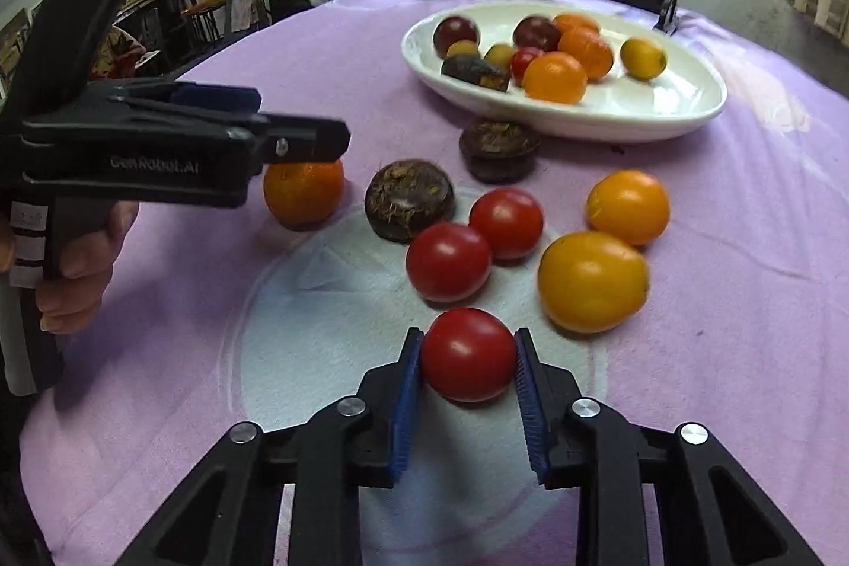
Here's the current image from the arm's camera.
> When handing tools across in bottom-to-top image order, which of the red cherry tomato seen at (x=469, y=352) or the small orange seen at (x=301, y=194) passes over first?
The red cherry tomato.
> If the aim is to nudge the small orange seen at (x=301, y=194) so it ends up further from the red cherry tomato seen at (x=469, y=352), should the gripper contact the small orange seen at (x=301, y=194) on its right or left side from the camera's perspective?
Right.
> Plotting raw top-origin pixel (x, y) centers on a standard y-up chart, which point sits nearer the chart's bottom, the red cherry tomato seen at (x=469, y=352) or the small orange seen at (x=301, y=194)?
The small orange.
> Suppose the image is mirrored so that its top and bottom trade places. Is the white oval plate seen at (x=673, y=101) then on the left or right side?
Right.
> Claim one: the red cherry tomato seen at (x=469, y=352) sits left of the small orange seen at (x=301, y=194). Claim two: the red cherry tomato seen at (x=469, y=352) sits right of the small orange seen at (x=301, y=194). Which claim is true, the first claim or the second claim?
The second claim.
